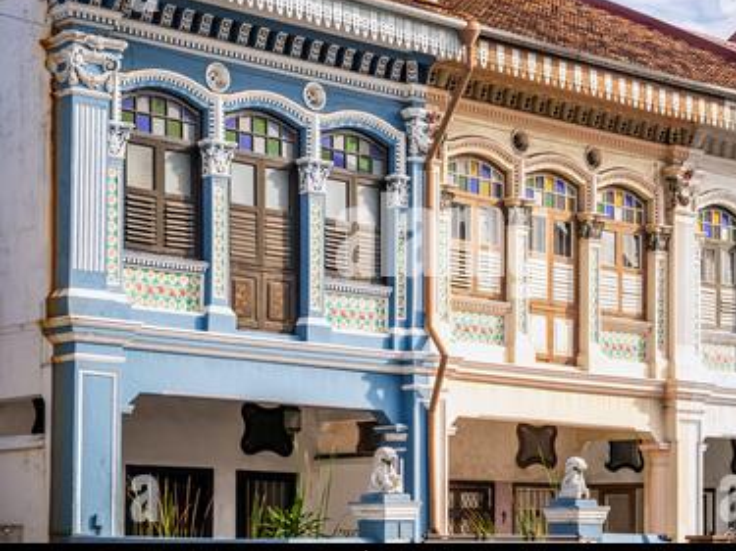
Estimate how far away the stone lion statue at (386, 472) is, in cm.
1582.8
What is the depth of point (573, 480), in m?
16.906
